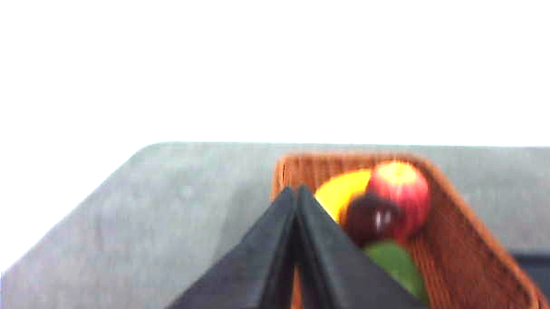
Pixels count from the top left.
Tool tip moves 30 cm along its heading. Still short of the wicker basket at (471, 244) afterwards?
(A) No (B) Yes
(A)
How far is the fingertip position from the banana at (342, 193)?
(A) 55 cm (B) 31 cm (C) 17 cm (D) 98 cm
(B)
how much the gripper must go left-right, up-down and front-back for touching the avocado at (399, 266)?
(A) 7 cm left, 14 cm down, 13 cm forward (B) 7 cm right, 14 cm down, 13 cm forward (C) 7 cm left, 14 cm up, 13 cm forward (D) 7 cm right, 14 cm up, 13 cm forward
(B)
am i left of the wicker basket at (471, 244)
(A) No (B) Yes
(B)
